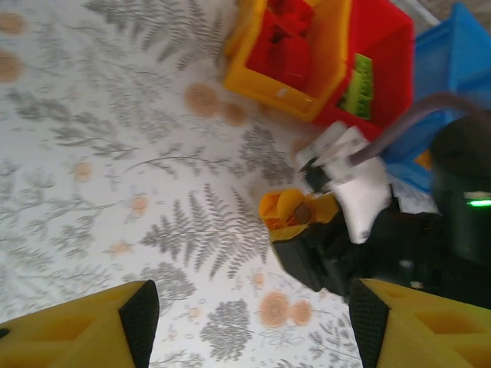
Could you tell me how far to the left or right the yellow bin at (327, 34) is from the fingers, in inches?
Right: 3.7 in
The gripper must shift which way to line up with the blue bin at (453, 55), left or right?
Right
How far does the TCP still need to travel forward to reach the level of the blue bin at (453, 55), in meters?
0.355 m
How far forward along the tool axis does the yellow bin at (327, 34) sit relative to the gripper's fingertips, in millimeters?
332 mm
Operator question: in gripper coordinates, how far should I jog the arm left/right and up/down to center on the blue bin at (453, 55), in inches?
Right: 10.5 in, up: 2.2 in
